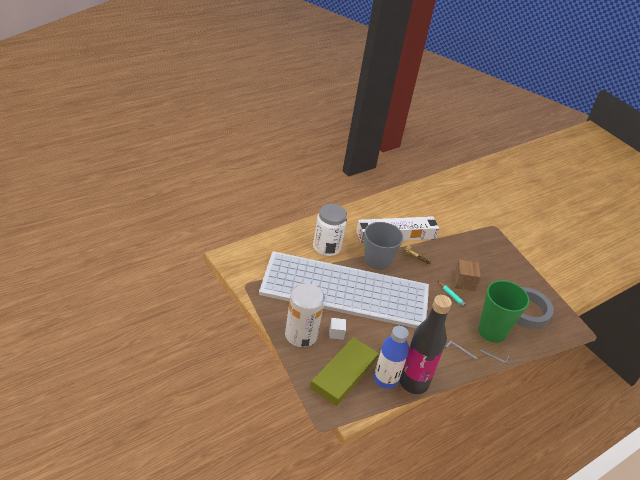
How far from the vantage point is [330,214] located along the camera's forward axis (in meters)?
1.539

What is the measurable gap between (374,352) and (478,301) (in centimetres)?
31.3

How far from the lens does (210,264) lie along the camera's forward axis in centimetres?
154.7

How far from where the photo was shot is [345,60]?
392.6 centimetres

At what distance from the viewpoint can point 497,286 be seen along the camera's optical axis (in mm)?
1448

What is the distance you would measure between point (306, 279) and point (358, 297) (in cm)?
11.9

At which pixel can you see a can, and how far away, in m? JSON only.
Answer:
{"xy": [304, 315], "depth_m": 1.323}

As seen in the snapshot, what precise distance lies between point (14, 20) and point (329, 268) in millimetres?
2892

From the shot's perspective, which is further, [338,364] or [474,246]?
[474,246]

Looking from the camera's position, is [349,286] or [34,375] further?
[34,375]

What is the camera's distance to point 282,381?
2.243 metres

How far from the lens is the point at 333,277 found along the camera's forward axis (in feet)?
5.013

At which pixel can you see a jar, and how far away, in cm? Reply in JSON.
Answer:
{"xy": [330, 229], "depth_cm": 153.8}

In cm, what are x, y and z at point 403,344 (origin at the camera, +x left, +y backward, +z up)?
(-15.2, -127.3, -19.1)

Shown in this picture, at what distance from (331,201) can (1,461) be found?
159.5 centimetres

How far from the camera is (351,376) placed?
132.4 centimetres

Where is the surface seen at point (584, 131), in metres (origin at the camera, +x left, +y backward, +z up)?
(-0.823, -2.169, 0.338)

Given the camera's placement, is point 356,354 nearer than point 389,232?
Yes

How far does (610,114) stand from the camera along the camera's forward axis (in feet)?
7.088
